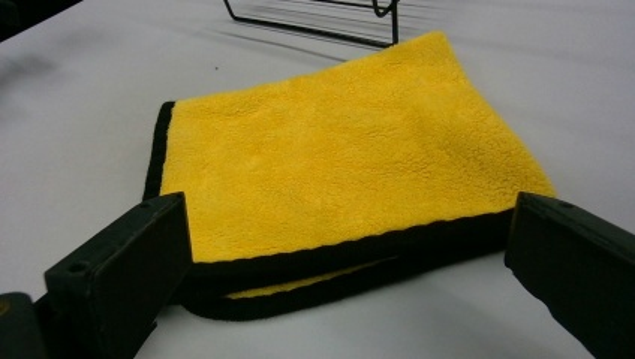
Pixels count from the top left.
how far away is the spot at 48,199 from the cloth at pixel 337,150 21.0 centimetres
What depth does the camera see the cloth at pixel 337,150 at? 18.9 centimetres
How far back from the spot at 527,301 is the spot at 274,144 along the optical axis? 7.6 centimetres
